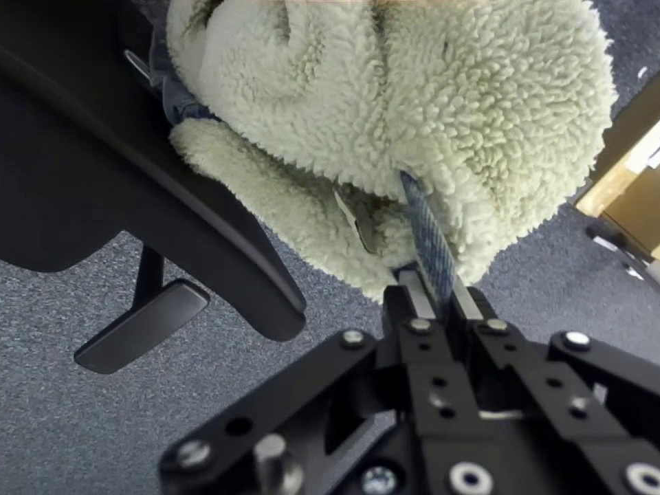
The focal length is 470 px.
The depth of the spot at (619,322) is 2.7 m.
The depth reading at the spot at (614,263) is 2.3 m.
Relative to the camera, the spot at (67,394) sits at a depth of 1.9 m.
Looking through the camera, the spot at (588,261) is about 2.2 m away.
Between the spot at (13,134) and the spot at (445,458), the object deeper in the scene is the spot at (13,134).
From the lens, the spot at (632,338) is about 2.9 m away.
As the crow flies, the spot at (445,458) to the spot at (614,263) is 2.6 m.
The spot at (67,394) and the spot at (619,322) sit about 2.9 m from each other.
